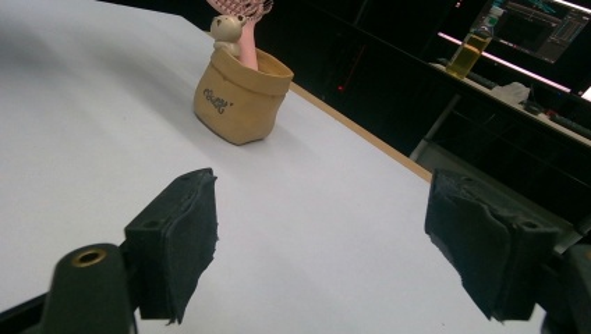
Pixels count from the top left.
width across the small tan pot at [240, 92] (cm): 8
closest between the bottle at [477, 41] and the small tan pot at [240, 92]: small tan pot
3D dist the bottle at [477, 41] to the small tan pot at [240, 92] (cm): 114
